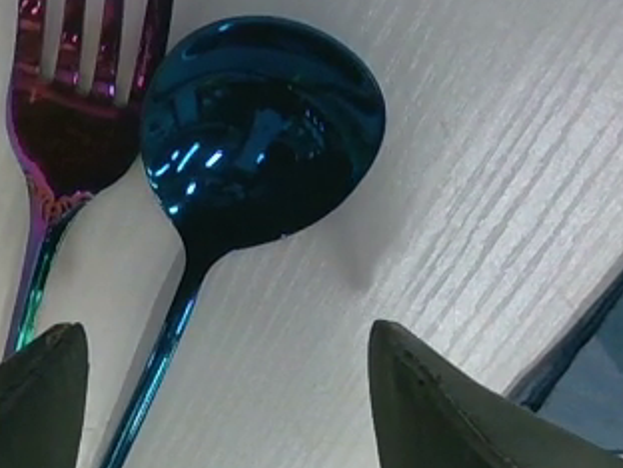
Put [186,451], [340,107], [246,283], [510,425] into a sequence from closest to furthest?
[510,425] → [340,107] → [246,283] → [186,451]

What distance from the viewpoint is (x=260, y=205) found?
134 millimetres

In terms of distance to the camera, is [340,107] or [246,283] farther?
[246,283]

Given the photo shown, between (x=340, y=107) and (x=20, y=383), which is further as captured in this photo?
(x=340, y=107)

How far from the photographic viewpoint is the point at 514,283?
159 mm

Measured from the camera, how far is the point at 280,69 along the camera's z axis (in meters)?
0.122

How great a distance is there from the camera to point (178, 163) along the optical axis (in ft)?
0.426

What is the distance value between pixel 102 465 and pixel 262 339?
5.3 cm

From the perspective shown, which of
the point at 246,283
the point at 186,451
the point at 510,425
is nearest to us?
the point at 510,425

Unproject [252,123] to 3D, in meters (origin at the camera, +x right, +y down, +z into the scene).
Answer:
(-0.010, -0.018, 0.125)

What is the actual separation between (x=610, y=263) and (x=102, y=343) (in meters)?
0.103

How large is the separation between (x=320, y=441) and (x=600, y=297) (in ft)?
0.217

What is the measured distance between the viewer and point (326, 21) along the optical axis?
0.134 m

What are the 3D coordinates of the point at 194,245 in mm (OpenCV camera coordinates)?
(-22, 2, 146)

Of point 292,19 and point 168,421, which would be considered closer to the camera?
point 292,19

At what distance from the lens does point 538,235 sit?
0.154m

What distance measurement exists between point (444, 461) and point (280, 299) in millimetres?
67

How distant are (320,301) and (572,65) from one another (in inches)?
2.50

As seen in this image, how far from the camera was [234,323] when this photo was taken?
16.1 centimetres

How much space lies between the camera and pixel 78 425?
13.5 cm

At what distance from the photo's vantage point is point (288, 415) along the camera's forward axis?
0.173m

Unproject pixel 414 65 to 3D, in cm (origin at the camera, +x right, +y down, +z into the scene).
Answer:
(1.7, -2.9, 13.8)

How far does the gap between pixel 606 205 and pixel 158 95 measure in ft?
0.279
